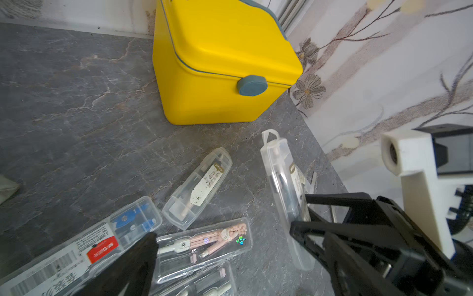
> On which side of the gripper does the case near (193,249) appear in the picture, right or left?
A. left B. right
A
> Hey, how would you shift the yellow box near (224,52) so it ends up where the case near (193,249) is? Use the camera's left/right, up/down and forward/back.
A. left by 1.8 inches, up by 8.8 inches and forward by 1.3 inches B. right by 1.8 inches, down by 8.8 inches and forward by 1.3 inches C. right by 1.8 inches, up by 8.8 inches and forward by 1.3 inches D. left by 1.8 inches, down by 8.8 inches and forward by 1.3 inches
D
